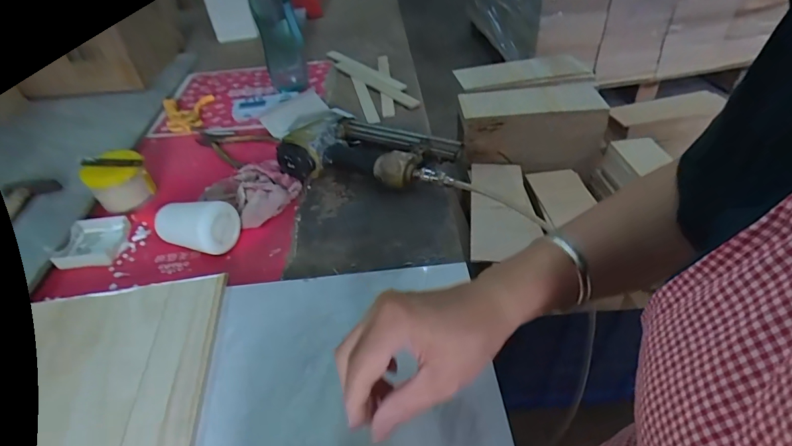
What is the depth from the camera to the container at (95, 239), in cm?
56.6
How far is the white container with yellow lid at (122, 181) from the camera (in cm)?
61.1
